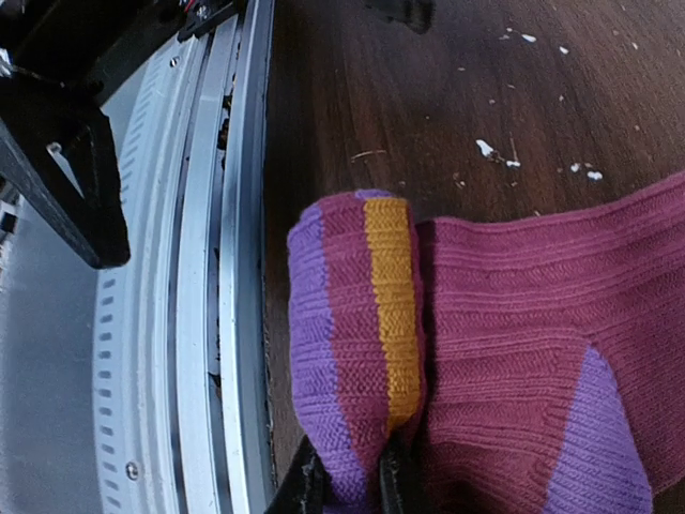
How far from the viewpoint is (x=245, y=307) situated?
142 mm

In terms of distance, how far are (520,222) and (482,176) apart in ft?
0.076

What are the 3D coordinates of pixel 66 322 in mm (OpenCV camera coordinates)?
(-207, 51, 211)

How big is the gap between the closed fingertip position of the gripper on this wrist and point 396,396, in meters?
0.031

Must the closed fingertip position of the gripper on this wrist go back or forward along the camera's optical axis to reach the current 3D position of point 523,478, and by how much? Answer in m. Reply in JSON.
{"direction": "back", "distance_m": 0.028}

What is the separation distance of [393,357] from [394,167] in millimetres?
72

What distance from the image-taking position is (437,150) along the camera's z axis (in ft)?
0.394

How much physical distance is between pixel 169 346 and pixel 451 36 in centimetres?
18.7

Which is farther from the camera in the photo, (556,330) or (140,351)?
(140,351)

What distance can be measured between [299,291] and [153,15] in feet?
0.346

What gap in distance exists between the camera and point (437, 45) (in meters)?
0.132

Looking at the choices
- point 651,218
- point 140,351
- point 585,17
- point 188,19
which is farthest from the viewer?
point 188,19

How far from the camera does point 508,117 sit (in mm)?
111

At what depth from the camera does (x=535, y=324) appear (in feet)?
0.267

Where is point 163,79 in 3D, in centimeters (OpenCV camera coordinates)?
(-14.1, -13.4, 23.2)

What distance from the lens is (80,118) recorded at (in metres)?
0.097

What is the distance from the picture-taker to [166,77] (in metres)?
0.230

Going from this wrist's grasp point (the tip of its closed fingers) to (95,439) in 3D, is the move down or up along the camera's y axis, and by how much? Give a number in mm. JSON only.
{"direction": "down", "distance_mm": 57}

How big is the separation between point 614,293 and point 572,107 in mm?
66

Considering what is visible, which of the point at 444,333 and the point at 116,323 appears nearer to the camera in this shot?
the point at 444,333

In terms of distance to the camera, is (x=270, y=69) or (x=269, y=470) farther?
(x=270, y=69)

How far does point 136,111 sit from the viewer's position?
23.8 cm

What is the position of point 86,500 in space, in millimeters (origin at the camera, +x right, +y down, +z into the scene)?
(-174, 164, 159)

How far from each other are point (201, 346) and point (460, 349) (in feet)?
0.358

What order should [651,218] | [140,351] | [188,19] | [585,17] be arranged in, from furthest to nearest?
[188,19] > [140,351] > [585,17] > [651,218]

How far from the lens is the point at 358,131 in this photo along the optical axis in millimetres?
137

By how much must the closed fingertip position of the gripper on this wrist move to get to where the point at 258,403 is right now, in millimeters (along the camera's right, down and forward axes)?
(-36, 2, 37)
